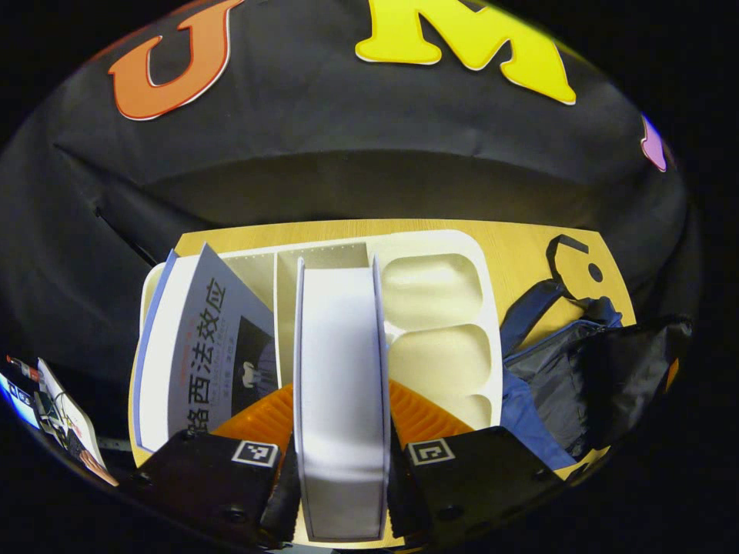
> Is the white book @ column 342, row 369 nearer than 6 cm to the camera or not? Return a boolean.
False
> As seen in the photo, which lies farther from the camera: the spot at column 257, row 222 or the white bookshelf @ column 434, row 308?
I'd go with the spot at column 257, row 222.
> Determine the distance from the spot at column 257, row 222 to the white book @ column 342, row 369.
The distance is about 45.3 cm.
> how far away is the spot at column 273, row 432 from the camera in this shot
7.6 cm.
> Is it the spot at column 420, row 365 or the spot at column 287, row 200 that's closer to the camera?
the spot at column 420, row 365
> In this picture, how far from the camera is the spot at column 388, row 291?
Roughly 20.0 cm from the viewpoint.
